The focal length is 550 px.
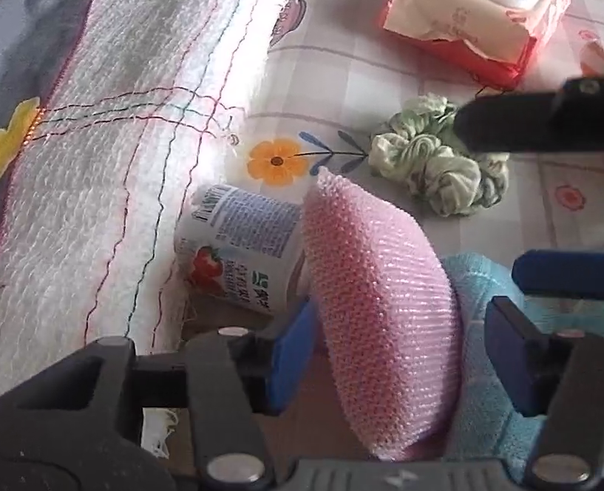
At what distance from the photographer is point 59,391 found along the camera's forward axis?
0.086 metres

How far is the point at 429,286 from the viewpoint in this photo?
0.188m

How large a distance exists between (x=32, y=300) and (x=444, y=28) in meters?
0.322

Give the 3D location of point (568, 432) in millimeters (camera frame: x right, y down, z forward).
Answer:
(35, 27, 66)

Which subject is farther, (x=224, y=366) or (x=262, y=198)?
(x=262, y=198)

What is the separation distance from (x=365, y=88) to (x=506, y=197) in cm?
12.1

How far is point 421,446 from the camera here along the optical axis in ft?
0.577

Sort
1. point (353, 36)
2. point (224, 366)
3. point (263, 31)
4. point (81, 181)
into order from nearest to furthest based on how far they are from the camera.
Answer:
1. point (224, 366)
2. point (81, 181)
3. point (263, 31)
4. point (353, 36)

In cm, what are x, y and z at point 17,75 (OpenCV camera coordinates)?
(-18.9, -10.2, 31.3)

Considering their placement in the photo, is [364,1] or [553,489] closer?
[553,489]

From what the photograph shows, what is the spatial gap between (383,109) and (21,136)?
8.95 inches

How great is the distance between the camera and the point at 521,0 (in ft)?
1.157

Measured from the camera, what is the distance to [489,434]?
0.564 ft

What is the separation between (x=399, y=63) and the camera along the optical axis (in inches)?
15.07

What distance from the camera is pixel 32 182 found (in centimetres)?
23.5

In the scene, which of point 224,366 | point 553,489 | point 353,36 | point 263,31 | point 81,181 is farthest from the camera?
point 353,36

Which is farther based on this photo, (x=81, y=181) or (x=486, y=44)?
(x=486, y=44)

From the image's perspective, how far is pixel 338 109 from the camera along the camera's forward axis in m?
0.345

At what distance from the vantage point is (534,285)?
0.616 feet

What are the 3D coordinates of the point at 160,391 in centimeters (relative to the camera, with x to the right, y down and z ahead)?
(-2.6, 2.6, 9.6)

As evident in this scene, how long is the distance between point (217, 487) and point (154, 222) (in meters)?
0.174

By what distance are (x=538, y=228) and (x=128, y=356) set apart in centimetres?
26.8
